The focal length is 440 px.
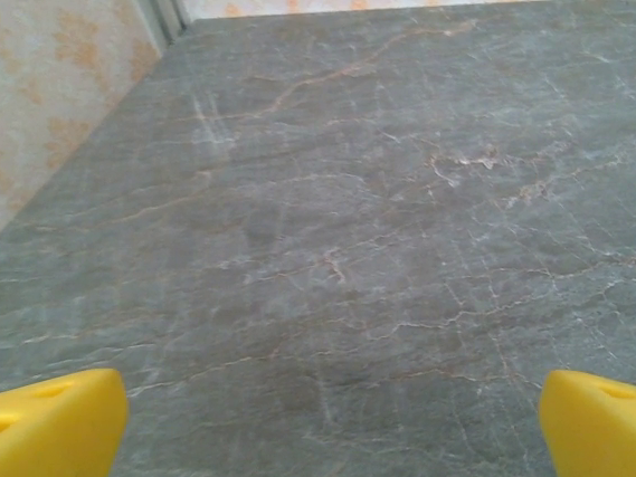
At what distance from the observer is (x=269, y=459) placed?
0.553 feet

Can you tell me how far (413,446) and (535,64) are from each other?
10.91 inches

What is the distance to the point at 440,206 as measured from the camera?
0.774ft

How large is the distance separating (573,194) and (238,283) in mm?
180

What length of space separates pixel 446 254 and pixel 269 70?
0.236 meters

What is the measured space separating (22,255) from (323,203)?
0.609 feet

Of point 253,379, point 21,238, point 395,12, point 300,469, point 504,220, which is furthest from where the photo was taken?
point 395,12

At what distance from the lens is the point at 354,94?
1.054ft

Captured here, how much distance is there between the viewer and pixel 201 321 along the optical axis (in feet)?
0.705

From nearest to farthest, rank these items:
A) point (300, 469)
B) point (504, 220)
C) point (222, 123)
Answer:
1. point (300, 469)
2. point (504, 220)
3. point (222, 123)

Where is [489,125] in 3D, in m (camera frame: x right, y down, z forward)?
(0.108, -0.071, 0.272)

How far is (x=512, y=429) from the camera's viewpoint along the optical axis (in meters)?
0.160

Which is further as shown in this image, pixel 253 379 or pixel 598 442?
pixel 253 379

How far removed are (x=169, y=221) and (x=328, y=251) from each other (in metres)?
0.103

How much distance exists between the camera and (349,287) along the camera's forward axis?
0.213 metres

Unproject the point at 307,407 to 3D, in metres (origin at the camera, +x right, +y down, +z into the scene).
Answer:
(-0.004, 0.068, 0.179)

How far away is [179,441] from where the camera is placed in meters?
0.179

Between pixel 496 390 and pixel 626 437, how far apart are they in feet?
0.350

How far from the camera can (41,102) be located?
1.204ft

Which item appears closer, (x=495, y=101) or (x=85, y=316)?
(x=85, y=316)

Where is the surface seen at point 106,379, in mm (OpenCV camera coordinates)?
(-42, 28, 89)

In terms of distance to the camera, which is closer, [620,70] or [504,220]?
[504,220]

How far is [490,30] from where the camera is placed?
13.71 inches
